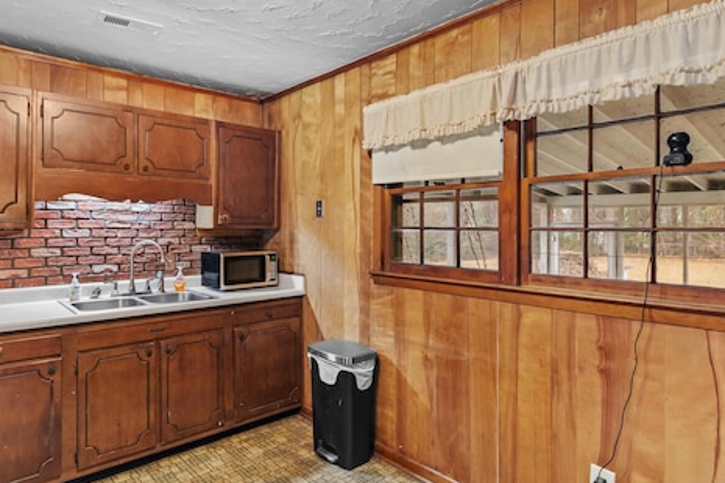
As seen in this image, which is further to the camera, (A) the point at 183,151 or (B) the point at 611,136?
(A) the point at 183,151

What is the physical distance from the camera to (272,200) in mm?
3659

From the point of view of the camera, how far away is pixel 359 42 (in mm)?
2731

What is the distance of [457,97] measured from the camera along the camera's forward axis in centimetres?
243

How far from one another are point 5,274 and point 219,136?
62.9 inches

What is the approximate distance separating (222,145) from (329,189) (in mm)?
855

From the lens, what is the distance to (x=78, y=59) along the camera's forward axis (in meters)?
2.84

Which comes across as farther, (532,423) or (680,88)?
(532,423)

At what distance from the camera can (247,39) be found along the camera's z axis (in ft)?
8.62

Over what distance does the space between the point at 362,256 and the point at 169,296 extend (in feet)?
4.73

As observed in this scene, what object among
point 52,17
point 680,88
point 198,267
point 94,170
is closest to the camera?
point 680,88

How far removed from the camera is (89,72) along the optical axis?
9.46 ft

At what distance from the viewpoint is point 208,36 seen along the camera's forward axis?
8.42 feet

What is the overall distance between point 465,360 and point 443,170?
1.01 meters

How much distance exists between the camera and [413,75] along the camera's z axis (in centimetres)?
270

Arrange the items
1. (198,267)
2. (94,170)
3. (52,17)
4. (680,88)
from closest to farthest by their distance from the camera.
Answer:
(680,88), (52,17), (94,170), (198,267)

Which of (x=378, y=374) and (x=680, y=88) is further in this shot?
(x=378, y=374)

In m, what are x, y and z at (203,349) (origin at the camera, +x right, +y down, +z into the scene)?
(-1.02, 0.69, 2.95)

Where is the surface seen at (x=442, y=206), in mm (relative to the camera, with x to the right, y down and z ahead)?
(449, -208, 2739)

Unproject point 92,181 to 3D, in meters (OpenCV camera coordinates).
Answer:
(-1.66, -0.37, 2.73)

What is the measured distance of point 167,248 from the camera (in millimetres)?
3421

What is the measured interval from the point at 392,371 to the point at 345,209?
3.53 feet

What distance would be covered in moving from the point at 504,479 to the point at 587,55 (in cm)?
198
